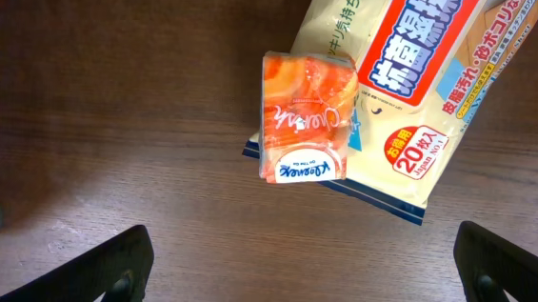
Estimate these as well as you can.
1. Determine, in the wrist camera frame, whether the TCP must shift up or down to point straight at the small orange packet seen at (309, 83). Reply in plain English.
In the wrist camera image, pointing straight at the small orange packet seen at (309, 83) requires the gripper to move up.
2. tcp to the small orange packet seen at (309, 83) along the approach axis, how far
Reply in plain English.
Along the tool axis, the small orange packet seen at (309, 83) sits beyond the tool tip by 0.092 metres.
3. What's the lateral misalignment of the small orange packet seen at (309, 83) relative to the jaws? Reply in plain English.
To be in line with the small orange packet seen at (309, 83), the fingertips should slide 0.003 metres to the right.
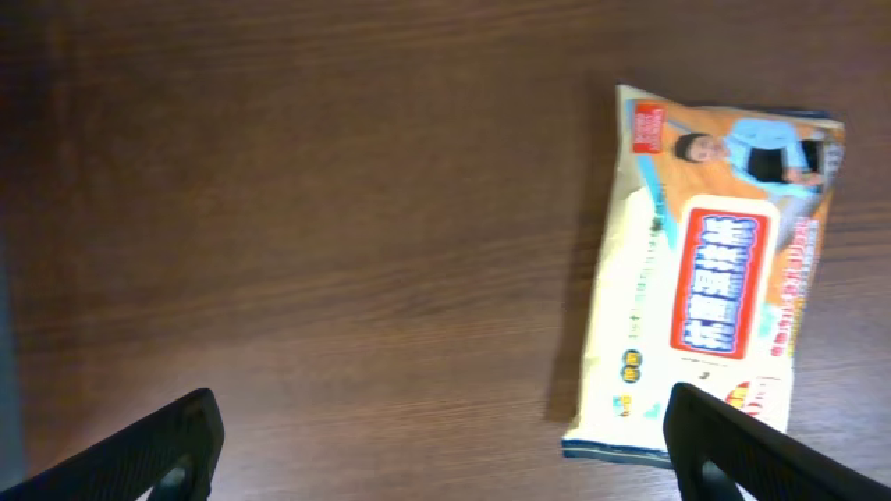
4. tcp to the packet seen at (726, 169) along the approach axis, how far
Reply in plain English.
Along the tool axis, the packet seen at (726, 169) sits beyond the tool tip by 0.178 metres.
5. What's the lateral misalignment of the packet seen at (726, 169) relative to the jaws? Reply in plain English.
To be in line with the packet seen at (726, 169), the fingertips should slide 0.158 metres to the right.
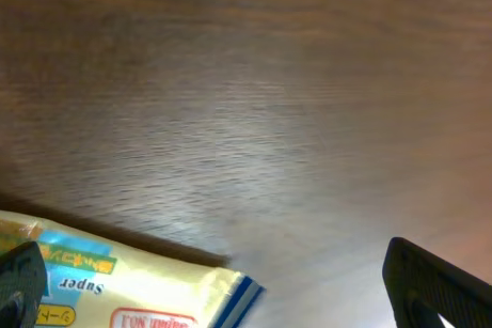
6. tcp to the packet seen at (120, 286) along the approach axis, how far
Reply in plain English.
Along the tool axis, the packet seen at (120, 286) sits beyond the tool tip by 0.013 metres.
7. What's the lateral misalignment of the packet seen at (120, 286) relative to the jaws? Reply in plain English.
To be in line with the packet seen at (120, 286), the fingertips should slide 0.032 metres to the left.
